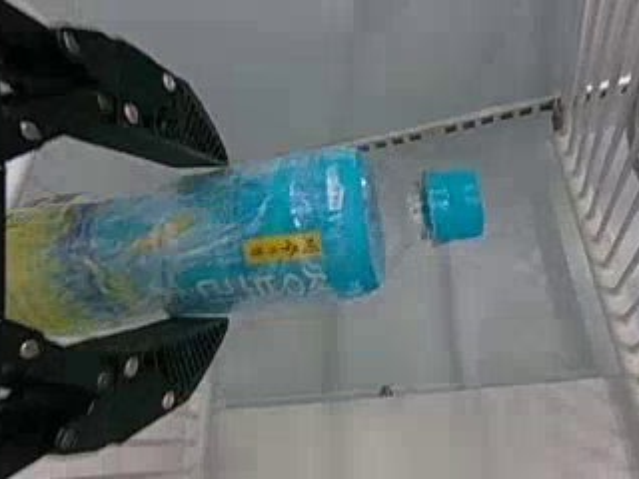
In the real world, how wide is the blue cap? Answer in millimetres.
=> 20 mm
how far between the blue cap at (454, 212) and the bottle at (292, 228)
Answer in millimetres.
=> 56 mm
